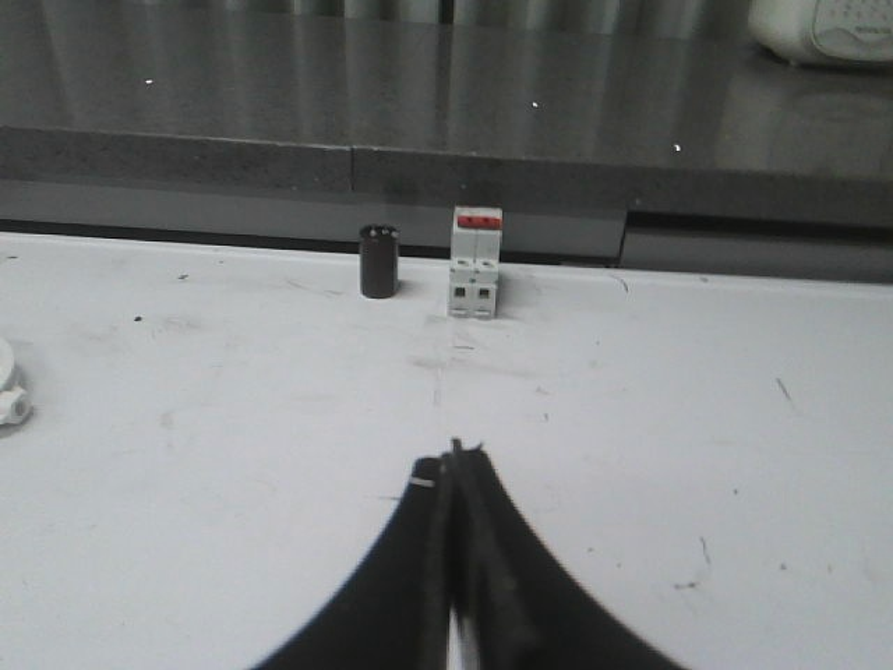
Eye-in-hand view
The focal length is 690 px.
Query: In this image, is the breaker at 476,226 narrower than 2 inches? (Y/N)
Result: Y.
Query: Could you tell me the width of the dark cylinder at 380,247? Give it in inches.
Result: 1.1 inches.
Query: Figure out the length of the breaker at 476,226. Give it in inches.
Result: 3.1 inches.
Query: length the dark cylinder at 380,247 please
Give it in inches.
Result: 2.2 inches.
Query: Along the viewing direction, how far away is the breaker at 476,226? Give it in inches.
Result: 19.1 inches.
